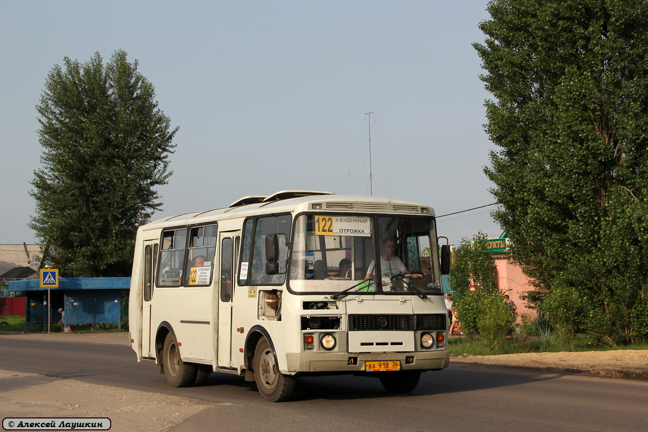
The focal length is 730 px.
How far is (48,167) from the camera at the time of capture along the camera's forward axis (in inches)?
1706

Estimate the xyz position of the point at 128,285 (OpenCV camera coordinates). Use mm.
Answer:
(-9893, 3544, 37000)

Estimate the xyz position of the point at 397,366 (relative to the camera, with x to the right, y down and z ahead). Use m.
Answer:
(1.01, 2.06, 10.02)

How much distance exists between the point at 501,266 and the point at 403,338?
86.7 feet

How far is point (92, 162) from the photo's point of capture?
42.8 meters

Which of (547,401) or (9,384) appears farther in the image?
(9,384)

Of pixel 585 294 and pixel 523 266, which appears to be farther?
pixel 523 266

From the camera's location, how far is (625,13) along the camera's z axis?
20672mm

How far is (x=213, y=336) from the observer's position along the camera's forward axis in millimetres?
11844

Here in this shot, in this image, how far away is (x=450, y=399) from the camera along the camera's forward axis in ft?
34.6

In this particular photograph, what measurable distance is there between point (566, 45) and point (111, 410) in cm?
1780

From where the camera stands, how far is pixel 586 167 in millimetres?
20953

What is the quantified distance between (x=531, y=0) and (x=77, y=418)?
19.6 metres

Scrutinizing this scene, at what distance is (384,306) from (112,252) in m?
34.5

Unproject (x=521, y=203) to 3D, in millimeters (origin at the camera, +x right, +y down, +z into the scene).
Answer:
(6450, -397, 23859)

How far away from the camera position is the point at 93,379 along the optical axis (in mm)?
14695

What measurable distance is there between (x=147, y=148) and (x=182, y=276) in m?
31.5

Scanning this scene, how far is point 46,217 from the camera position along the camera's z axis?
43.1 metres

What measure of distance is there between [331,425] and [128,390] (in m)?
5.02

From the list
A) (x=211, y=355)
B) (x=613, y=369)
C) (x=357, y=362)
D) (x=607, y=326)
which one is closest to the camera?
(x=357, y=362)

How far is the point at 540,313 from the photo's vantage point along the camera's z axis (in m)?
23.3

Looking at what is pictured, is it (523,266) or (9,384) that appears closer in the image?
(9,384)

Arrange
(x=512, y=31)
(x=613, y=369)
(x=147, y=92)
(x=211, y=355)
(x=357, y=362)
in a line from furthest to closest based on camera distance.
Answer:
1. (x=147, y=92)
2. (x=512, y=31)
3. (x=613, y=369)
4. (x=211, y=355)
5. (x=357, y=362)
